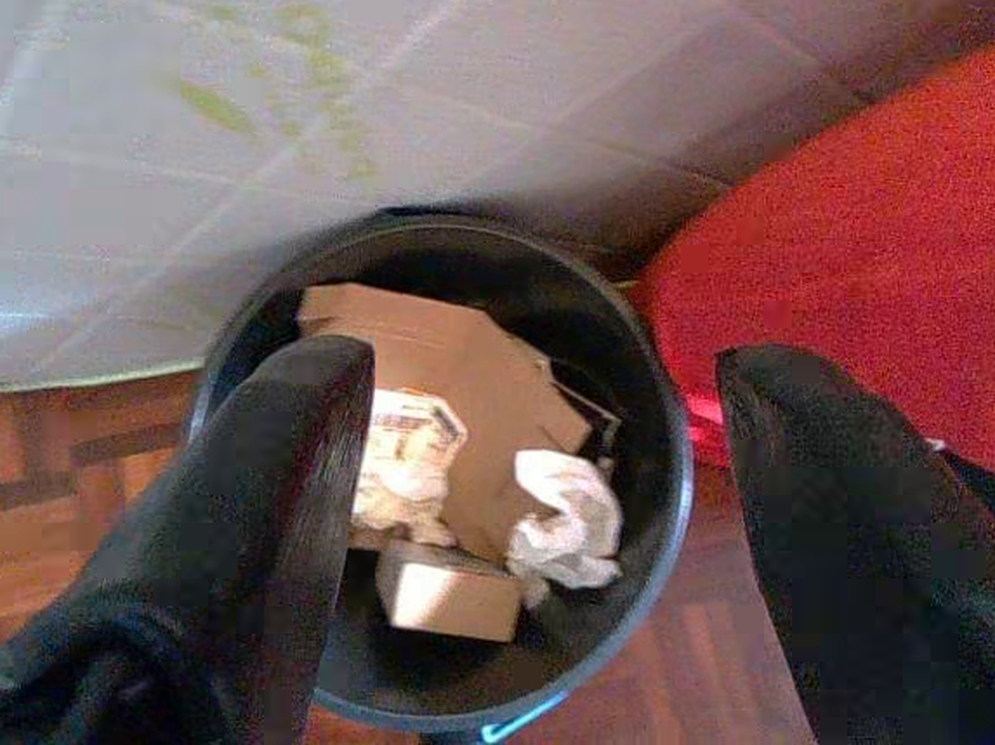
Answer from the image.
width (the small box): 2.3 inches
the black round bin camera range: 17.0 inches
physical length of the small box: 4.1 inches
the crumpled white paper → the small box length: 3.4 inches
